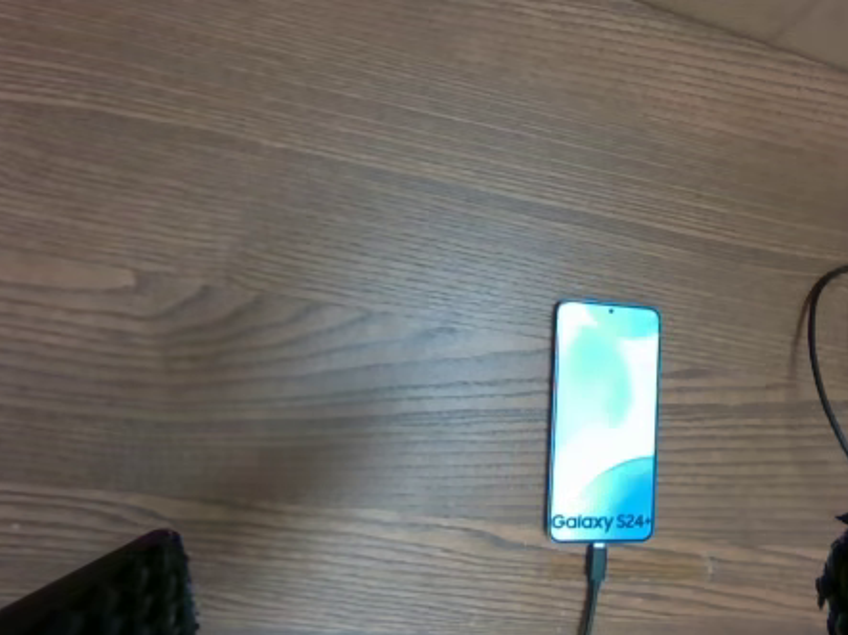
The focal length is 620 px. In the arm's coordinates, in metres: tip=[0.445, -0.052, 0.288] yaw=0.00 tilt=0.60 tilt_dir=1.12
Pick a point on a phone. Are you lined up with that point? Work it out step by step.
Phone: pixel (607, 333)
Where the gripper would land if lowered vertically: (350, 434)
Gap right in the picture: about 0.165 m
Gap up in the picture: about 0.066 m
Picture right, in the arm's axes = (cos(yaw), sin(yaw)) = (cos(0.00), sin(0.00)) = (1.000, 0.000)
Picture up, in the arm's axes = (-sin(yaw), cos(yaw)) = (0.000, 1.000)
Move = gap right * picture right + gap up * picture up = 0.165 * (1.000, 0.000) + 0.066 * (0.000, 1.000) = (0.165, 0.066) m
Goal = tip + move = (0.445, -0.052) + (0.165, 0.066) = (0.610, 0.014) m
Length of the move = sqrt(0.165^2 + 0.066^2) = 0.178 m
Lined up (within 0.02 m)? 0.178 >= 0.02, so no
